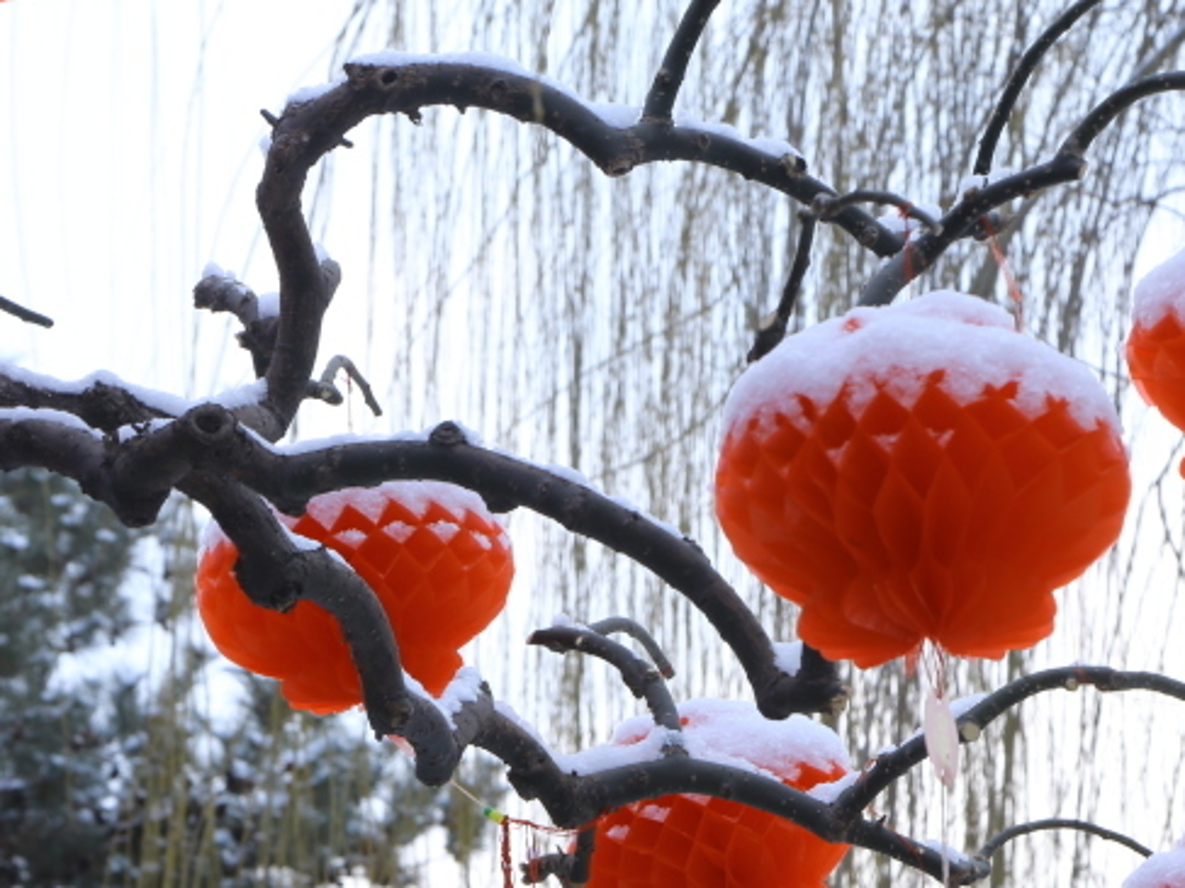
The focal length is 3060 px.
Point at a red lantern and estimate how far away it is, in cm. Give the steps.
Position in the image: (920, 478)
Opposite edges: (716, 478), (1125, 478)
Apparent size = 1125 − 716 = 409 px
Physical size ≈ 25.7 cm
Distance = focal length × physical size ÷ apparent size = 3060 × 25.7 ÷ 409 = 192.3 cm
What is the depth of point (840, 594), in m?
1.956
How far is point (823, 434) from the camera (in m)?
1.912
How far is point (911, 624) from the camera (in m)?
1.939
